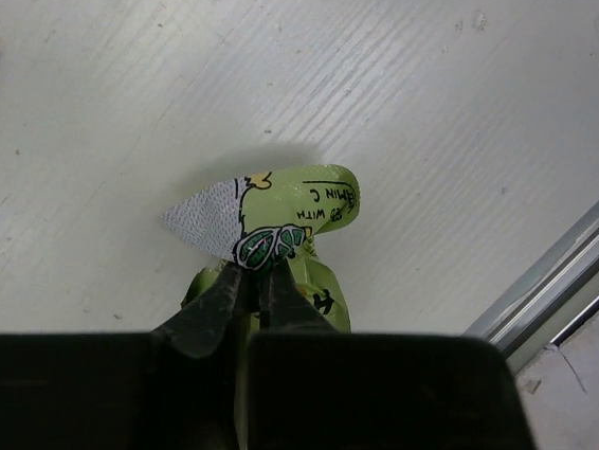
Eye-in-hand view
**Is distance camera to point (556, 47) smaller than 7cm?**
No

**Tell me how far into the scene point (130, 269) sits, measured from the camera. [cm]**
15.8

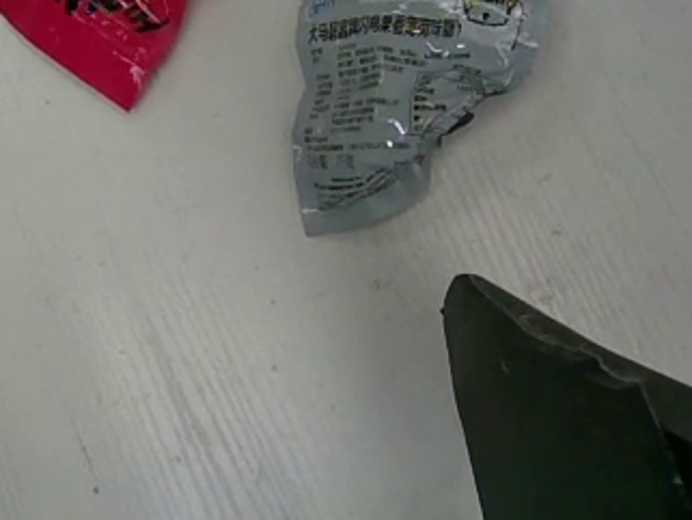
**Is distance camera to point (272, 423) smaller than 40cm?**
Yes

**Tell me how far into the scene point (184, 475) sits, measured from the camera. [cm]**
31.3

